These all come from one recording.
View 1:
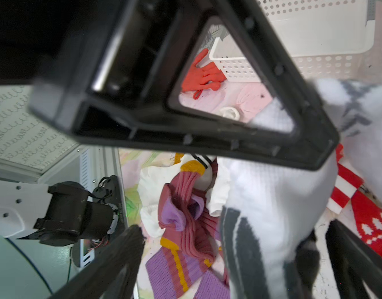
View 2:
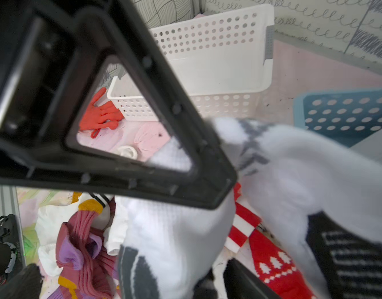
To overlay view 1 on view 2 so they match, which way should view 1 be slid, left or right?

left

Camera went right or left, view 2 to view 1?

left

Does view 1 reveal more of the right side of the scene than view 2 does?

no

